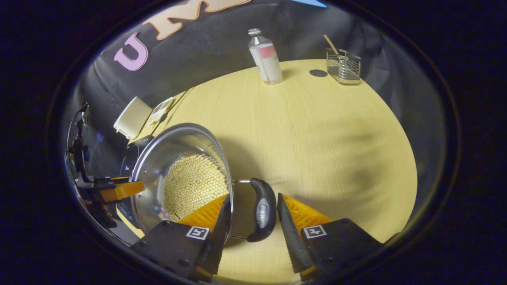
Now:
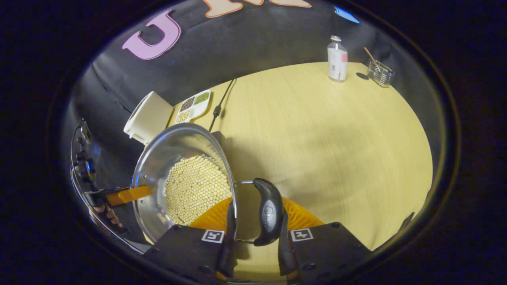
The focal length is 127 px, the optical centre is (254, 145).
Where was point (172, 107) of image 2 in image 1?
[152, 109]
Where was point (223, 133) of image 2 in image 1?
hidden
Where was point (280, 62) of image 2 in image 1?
[230, 68]
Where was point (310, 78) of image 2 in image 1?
[244, 83]
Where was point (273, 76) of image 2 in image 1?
[217, 83]
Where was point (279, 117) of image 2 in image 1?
hidden
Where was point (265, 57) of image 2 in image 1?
[215, 65]
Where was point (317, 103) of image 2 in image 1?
[226, 111]
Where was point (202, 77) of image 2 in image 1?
[170, 85]
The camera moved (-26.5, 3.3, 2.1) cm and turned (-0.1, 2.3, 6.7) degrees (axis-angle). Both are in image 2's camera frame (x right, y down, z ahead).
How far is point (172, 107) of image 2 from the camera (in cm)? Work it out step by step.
In image 1: (152, 109)
Lens distortion: too large to triangulate
Depth: about 50.8 cm
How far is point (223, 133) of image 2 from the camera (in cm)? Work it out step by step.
In image 1: hidden, so can't triangulate
Depth: about 34.4 cm
